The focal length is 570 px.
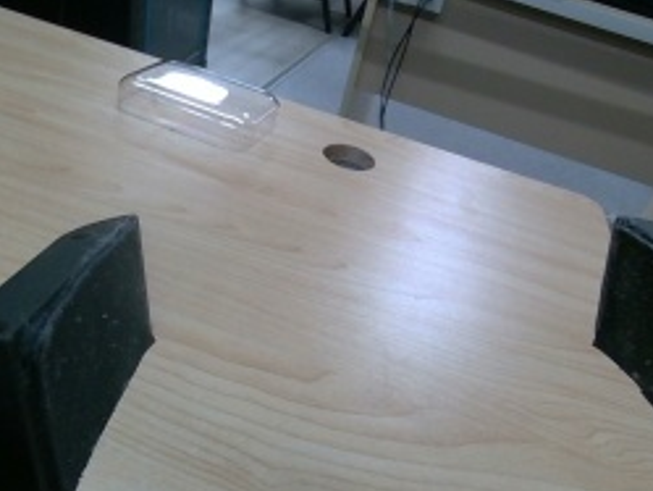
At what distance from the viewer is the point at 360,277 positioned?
0.380 metres

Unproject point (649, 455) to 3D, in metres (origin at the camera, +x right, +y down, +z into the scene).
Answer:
(0.173, 0.112, 0.302)

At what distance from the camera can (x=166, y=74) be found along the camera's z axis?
540mm

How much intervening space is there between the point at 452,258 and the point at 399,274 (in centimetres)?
5.3

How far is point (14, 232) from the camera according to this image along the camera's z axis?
34.6 centimetres

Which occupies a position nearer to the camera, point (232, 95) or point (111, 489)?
point (111, 489)

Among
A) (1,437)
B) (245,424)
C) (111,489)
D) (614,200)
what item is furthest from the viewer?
(614,200)

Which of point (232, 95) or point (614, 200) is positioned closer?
point (232, 95)

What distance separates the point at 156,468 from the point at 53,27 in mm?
581

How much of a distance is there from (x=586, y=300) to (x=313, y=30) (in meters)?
2.646

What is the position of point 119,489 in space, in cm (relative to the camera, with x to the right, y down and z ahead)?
(-8.3, 9.8, 23.3)

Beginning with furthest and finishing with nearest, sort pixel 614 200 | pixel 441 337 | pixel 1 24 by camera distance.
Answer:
pixel 614 200 → pixel 1 24 → pixel 441 337

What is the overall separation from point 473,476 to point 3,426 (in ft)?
0.804

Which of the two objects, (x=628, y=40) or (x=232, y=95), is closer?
(x=232, y=95)

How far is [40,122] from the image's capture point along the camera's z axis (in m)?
0.464

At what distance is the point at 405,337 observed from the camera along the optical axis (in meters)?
0.341

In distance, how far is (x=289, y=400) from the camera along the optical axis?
28.6 cm

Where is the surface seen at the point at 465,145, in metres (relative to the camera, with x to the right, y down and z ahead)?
(0.360, -0.258, 1.459)

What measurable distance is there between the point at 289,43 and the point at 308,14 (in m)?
0.575

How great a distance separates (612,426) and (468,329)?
0.313 ft

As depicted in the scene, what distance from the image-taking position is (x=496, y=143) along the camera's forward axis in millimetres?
1518

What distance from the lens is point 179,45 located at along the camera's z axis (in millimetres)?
1511

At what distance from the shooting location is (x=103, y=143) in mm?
455
